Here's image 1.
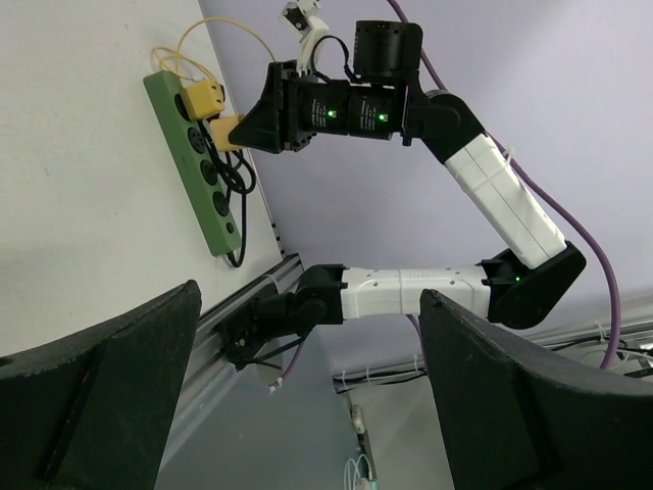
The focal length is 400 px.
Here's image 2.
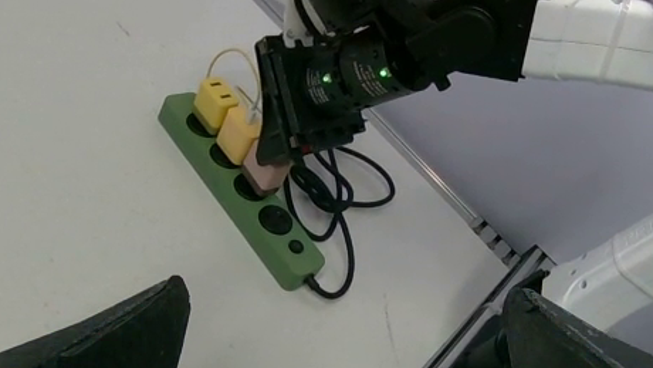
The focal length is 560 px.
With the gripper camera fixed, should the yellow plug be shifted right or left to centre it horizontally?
right

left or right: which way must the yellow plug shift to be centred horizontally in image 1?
right

